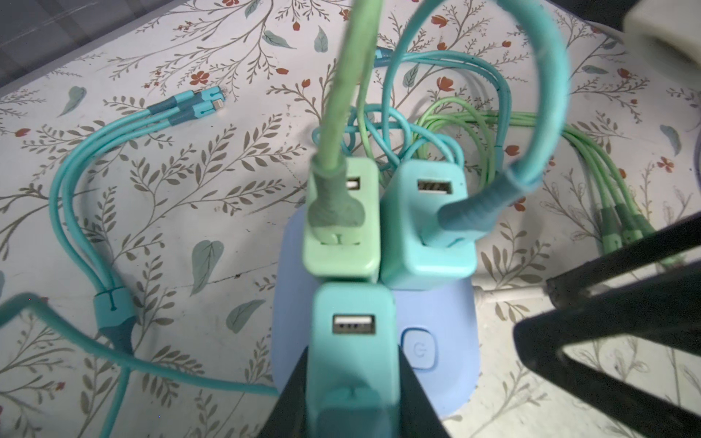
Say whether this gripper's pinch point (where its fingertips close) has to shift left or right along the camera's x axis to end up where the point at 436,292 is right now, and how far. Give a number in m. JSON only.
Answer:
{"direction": "right", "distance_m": 0.042}

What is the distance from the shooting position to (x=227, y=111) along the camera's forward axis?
7.46 inches

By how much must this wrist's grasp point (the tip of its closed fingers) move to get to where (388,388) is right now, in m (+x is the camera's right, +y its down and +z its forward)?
(0.011, -0.007, -0.027)

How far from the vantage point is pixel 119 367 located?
13.1cm

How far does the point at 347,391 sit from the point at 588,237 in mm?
193

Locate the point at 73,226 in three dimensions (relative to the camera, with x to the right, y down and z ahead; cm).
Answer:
(-16.0, 0.4, 14.2)

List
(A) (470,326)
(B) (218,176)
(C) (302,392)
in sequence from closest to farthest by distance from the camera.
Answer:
1. (C) (302,392)
2. (A) (470,326)
3. (B) (218,176)

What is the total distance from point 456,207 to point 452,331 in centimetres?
7.3

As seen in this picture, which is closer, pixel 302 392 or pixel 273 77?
pixel 302 392

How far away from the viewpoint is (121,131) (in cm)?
16.3

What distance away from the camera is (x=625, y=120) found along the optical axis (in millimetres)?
201

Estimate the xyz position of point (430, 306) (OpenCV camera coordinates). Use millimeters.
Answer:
(38, 39, 118)

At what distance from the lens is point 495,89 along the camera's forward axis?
0.20 meters

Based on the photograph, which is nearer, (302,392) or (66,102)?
(302,392)

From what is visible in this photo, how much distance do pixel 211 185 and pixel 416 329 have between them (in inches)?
6.03

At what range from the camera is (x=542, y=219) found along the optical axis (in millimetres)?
169

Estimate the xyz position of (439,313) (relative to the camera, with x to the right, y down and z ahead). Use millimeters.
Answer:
(42, 42, 117)

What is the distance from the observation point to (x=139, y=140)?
178 mm

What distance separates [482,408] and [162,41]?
34.1 centimetres

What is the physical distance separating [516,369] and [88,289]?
25.0 cm

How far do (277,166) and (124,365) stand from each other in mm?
130

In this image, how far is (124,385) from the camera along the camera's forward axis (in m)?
0.12

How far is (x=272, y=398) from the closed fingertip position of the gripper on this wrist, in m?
0.07

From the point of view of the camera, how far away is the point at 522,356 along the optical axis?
0.09 m

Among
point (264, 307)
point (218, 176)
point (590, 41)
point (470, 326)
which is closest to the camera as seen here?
point (470, 326)

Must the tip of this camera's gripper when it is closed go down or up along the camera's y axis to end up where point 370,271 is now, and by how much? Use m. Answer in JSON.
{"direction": "up", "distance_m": 0.036}
